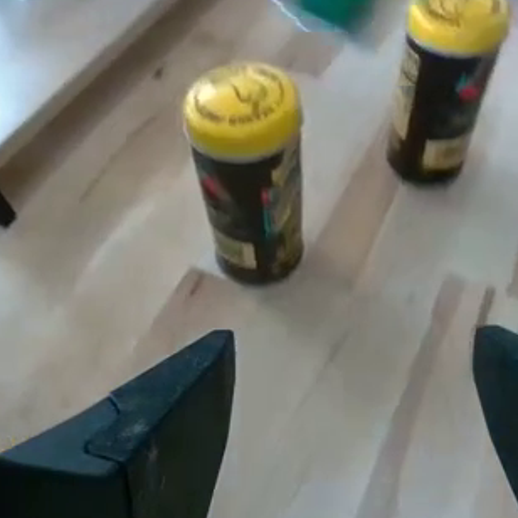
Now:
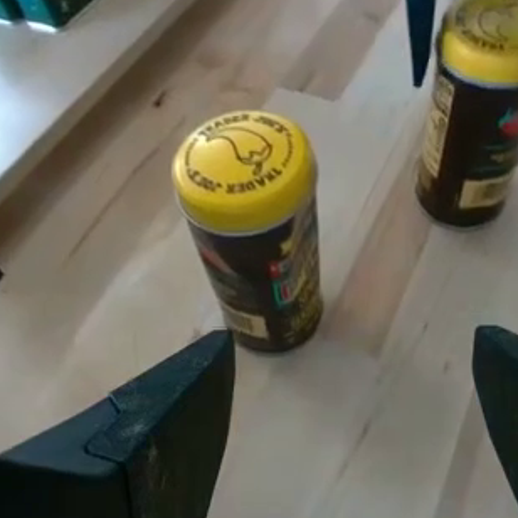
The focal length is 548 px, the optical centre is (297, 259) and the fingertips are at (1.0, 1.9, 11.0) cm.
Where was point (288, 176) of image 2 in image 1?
[280, 113]
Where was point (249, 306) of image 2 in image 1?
[241, 233]
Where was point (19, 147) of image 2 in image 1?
[32, 105]
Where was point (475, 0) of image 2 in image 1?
out of view
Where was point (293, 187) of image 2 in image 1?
[284, 122]
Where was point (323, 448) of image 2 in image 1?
[300, 365]
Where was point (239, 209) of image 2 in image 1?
[238, 138]
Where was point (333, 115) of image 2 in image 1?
[317, 89]
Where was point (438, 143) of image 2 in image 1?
[406, 107]
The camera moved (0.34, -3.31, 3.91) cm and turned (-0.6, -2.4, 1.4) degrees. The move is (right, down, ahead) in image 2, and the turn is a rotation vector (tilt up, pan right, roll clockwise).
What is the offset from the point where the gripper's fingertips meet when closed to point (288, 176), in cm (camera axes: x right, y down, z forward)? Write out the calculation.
Match in image 1: (280, 113)
Lens distortion: small
Without the rotation = (280, 113) rotated by (0.6, 2.4, -1.4) degrees = (299, 107)
Shift in y = 107 - 176 = -69 px
Pixels from centre = 107 - 259 = -152 px
Depth = (focal length * move down - pixels from centre * move ahead) / shift = (548 * (-3.31) - (-152) * 3.91) / (-69) = (-1813.88 - (-594.32)) / (-69) = -1219.56 / (-69) = 17.7 cm
Right of the camera = (x - centre x) * depth / focal length = (288 - 297) * 17.7 / 548 = -0.3 cm
Down from the camera = (y - centre y) * depth / focal length = (176 - 259) * 17.7 / 548 = -2.7 cm
From the fingertips = (right, down, depth) - fingertips = (-0.3, -2.7, 17.7) - (1.0, 1.9, 11.0) = (-1.3, -4.6, 6.7) cm
Between the fingers? no
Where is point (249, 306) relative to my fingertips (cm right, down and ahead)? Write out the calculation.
Match in image 1: (241, 233)
Lens distortion: small
Without the rotation = (241, 233) rotated by (0.6, 2.4, -1.4) degrees = (263, 228)
Shift in y = 228 - 306 = -78 px
Pixels from centre = 228 - 259 = -31 px
Depth = (focal length * move down - pixels from centre * move ahead) / shift = (548 * (-3.31) - (-31) * 3.91) / (-78) = (-1813.88 - (-121.21)) / (-78) = -1692.67 / (-78) = 21.7 cm
Right of the camera = (x - centre x) * depth / focal length = (249 - 297) * 21.7 / 548 = -1.9 cm
Down from the camera = (y - centre y) * depth / focal length = (306 - 259) * 21.7 / 548 = 1.9 cm
From the fingertips = (right, down, depth) - fingertips = (-1.9, 1.9, 21.7) - (1.0, 1.9, 11.0) = (-2.9, 0.0, 10.7) cm
Between the fingers? no
